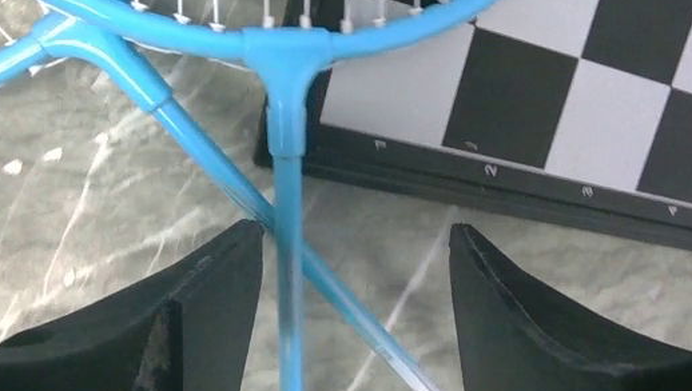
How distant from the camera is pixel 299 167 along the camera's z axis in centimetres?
14.8

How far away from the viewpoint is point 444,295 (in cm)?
20.4

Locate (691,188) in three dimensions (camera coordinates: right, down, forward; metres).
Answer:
(0.117, -0.002, 0.190)

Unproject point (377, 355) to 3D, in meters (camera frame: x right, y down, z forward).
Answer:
(0.011, 0.055, 0.204)

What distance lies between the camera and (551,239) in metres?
0.21

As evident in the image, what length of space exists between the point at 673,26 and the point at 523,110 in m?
0.06

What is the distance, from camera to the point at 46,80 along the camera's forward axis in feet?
0.52

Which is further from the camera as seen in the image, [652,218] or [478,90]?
[652,218]

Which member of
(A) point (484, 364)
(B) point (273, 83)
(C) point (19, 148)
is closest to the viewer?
(A) point (484, 364)

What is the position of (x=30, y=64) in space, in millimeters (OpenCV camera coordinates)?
(-76, -32, 142)

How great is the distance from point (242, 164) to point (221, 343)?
72 mm

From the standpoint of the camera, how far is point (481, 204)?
0.17 meters

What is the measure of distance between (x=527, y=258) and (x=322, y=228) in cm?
7.6

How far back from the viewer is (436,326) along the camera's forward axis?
0.21m

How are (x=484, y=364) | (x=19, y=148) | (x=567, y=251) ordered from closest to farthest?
(x=484, y=364) < (x=19, y=148) < (x=567, y=251)

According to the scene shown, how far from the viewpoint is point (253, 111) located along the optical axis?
0.17 m

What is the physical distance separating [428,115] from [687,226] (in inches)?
4.12

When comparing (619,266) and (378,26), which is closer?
(378,26)

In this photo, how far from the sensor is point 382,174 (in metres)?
0.16

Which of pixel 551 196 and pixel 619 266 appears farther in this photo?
pixel 619 266

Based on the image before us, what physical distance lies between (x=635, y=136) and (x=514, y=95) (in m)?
0.05

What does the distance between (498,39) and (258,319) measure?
11.5cm

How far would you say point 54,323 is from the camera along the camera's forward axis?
0.283ft
